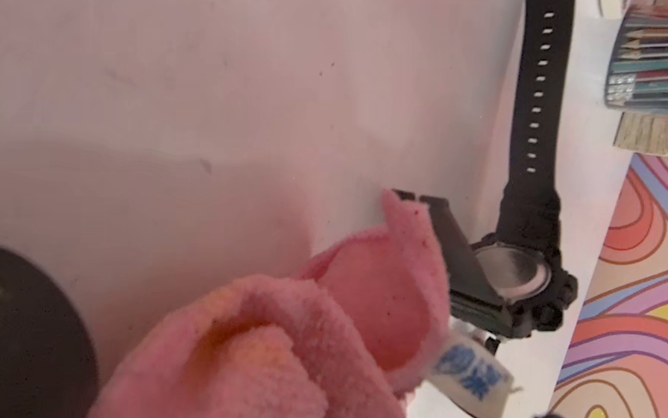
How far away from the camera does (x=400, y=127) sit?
17.9 centimetres

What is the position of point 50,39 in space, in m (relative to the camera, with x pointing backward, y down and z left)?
(-0.074, -0.026, 0.046)

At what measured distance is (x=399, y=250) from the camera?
0.442 ft

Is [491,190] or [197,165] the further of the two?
[491,190]

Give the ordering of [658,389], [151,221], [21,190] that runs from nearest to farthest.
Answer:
[21,190], [151,221], [658,389]

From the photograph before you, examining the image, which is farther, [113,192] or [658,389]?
[658,389]

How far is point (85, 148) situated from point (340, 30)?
76mm

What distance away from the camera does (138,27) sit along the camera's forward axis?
0.086 m

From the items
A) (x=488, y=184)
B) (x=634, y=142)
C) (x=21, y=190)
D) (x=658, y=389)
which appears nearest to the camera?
(x=21, y=190)

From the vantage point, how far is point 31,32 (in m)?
0.072

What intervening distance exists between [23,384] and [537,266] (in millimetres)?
218

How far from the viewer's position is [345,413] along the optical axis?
11.2 cm

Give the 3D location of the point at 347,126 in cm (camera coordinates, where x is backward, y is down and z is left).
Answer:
(-15.1, -2.4, -0.3)

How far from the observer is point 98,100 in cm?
8.4

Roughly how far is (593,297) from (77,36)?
2.627 feet

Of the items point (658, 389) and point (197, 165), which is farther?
point (658, 389)

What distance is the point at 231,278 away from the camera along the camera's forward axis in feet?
0.423

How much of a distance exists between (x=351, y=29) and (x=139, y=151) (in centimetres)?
7.1

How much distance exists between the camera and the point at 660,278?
28.61 inches

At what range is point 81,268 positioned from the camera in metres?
0.093

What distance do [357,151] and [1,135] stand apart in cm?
10.5

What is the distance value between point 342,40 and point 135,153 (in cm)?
6.8

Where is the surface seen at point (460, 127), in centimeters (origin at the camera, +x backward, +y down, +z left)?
(-22.4, -3.4, -5.4)
